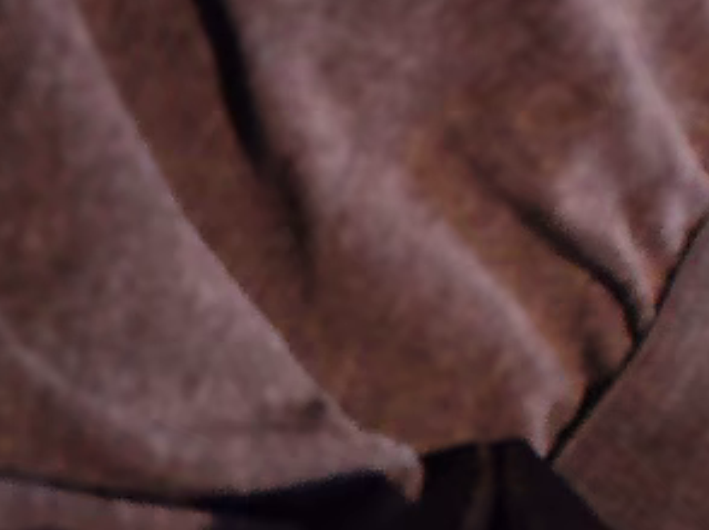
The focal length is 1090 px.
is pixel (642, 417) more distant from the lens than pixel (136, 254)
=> Yes
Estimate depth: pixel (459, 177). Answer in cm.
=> 13.0
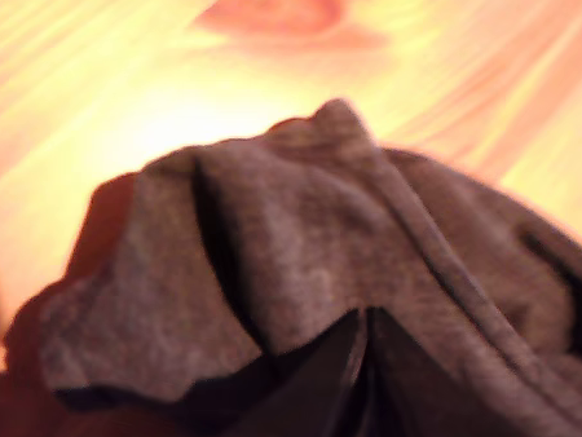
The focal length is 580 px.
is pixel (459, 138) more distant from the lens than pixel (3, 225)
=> Yes
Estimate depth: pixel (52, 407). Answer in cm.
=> 13.7
